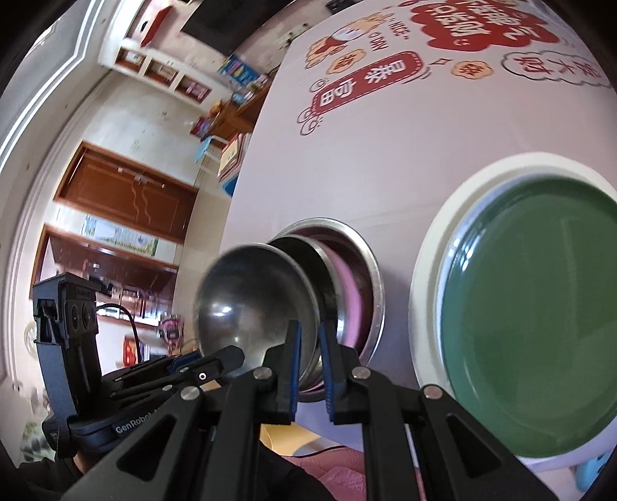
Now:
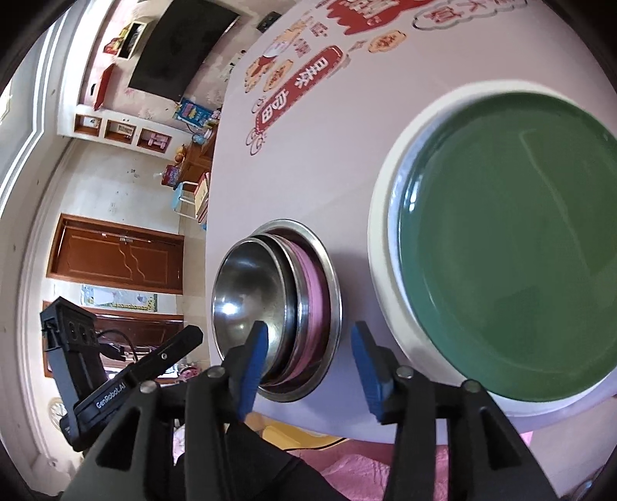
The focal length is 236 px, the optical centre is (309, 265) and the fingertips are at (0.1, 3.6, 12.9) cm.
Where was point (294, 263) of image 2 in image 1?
[331, 273]
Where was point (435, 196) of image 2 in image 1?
[490, 257]
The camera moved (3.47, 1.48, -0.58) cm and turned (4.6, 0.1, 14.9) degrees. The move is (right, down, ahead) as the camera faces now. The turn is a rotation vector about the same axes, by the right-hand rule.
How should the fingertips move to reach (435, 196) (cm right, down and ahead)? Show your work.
In image 1: (490, 257)
Lens distortion: too large to triangulate
Depth ≈ 12.5 cm
Right of the camera ≈ 7.7 cm
Down from the camera ≈ -4.2 cm
Offset = (right, down, depth) - fingertips = (7.7, -4.2, 12.5) - (0.1, 3.6, 12.9) = (7.6, -7.8, -0.4) cm
If I closed now, would that point be between the fingertips? no
